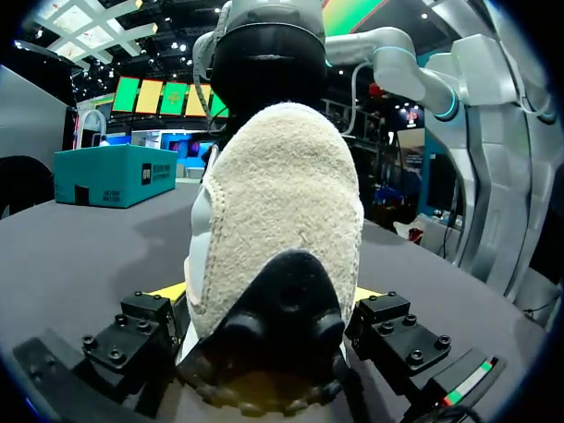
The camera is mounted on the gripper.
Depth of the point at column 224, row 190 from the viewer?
The camera is 6.0 centimetres from the point at column 224, row 190.

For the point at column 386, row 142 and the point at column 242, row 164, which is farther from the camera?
Looks like the point at column 386, row 142.

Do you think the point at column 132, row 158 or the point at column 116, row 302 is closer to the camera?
The point at column 116, row 302, by the look of it.

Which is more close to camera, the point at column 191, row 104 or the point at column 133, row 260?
The point at column 133, row 260 is nearer the lens.

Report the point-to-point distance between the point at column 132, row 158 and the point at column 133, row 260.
Somewhere around 29.3 centimetres.

